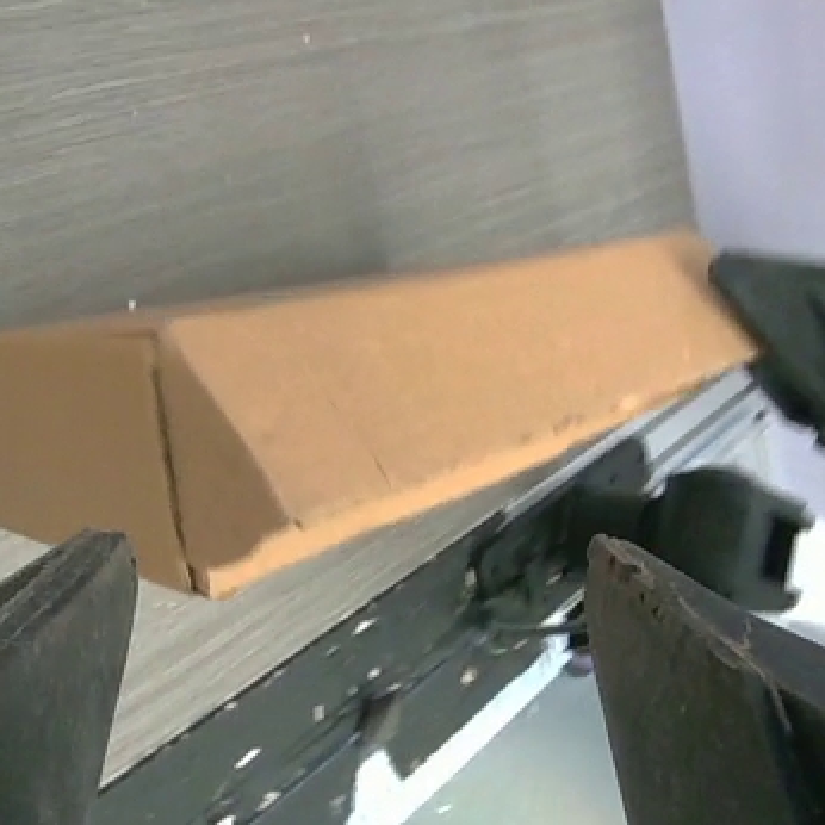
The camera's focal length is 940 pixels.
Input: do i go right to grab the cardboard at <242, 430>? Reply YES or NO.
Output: NO
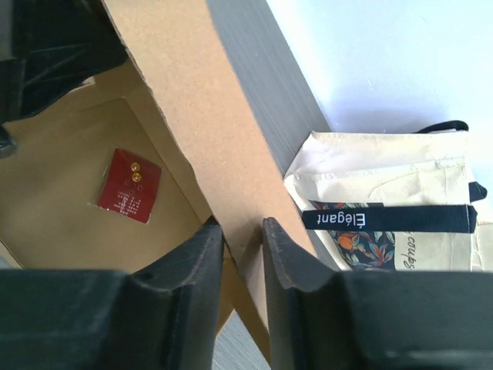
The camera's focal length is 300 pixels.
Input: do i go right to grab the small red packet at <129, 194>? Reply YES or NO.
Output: NO
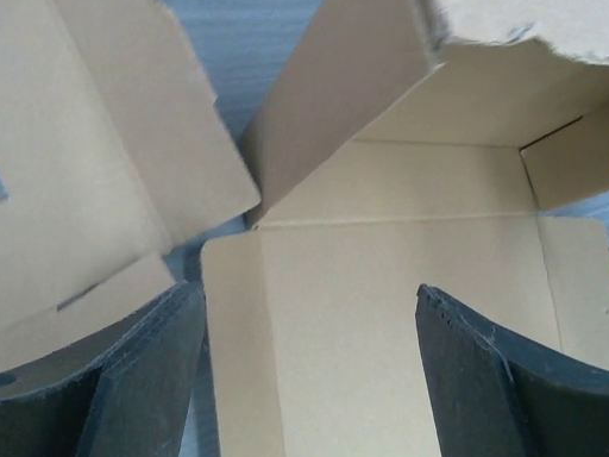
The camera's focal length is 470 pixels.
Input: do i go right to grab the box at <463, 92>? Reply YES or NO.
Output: YES
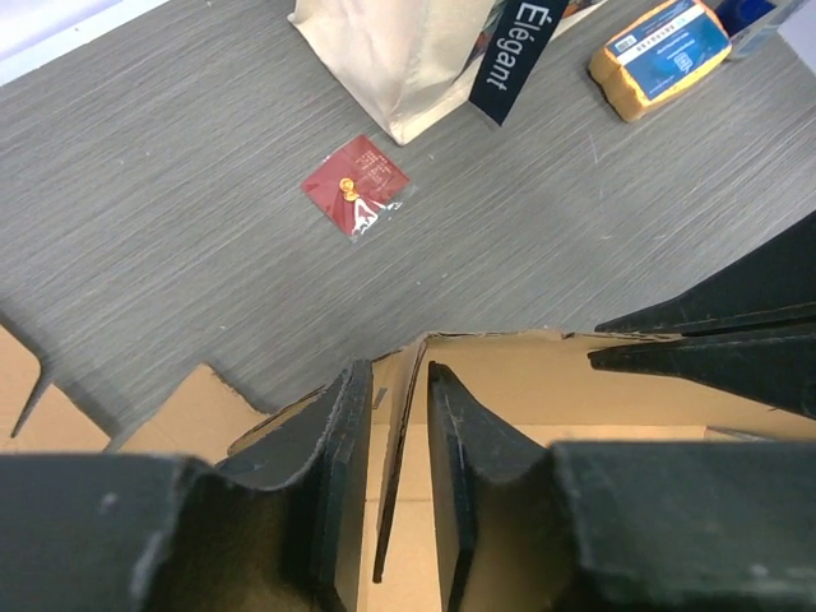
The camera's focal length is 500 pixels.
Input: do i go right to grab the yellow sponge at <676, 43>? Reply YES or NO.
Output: YES
